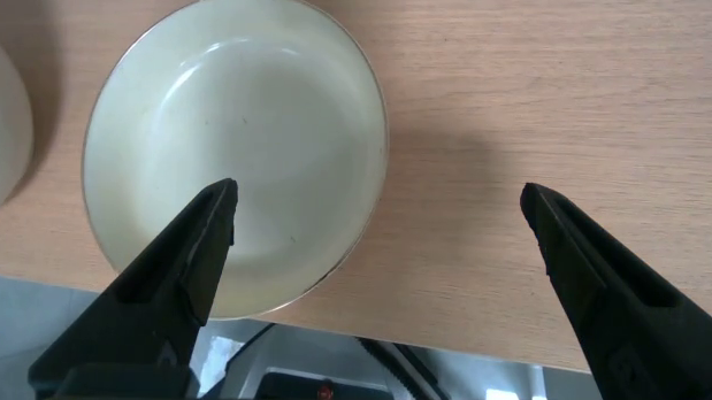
[INFO] point (599, 24) distance from lens: 163 millimeters.
[INFO] sensor-to-point (707, 228) distance: 140 millimeters.
[INFO] camera depth of the dish at (236, 168): 181 millimeters.
[INFO] point (502, 120) z-depth: 163 millimeters.
[INFO] point (259, 125) distance from lens: 184 millimeters.
[INFO] greater camera distance (point (556, 95), point (139, 176)): Point (139, 176).
